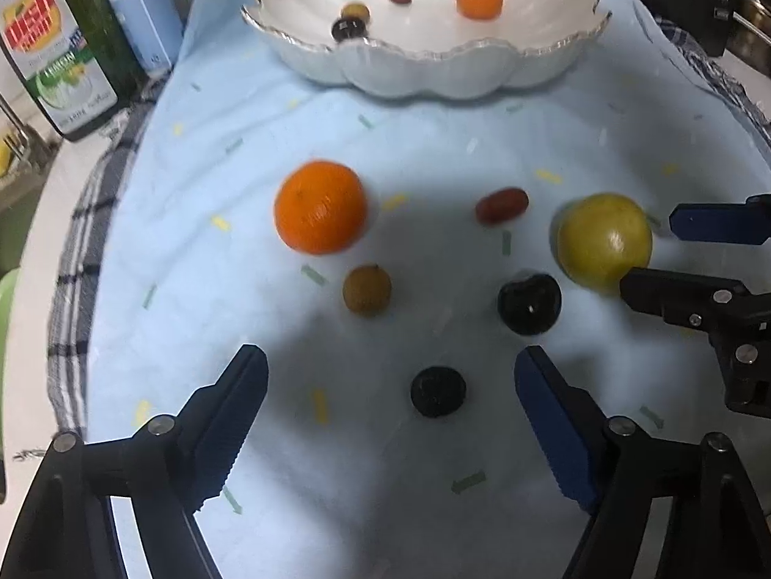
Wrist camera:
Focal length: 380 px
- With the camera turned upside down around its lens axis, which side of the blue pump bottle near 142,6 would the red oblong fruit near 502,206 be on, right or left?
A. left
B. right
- A
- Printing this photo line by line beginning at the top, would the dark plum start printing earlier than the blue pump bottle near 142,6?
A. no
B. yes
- A
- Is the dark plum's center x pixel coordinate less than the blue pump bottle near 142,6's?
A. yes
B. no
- B
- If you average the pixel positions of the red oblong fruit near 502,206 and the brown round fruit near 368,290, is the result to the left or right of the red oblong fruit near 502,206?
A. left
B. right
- A
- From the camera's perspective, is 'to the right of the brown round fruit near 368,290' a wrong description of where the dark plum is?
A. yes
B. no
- B
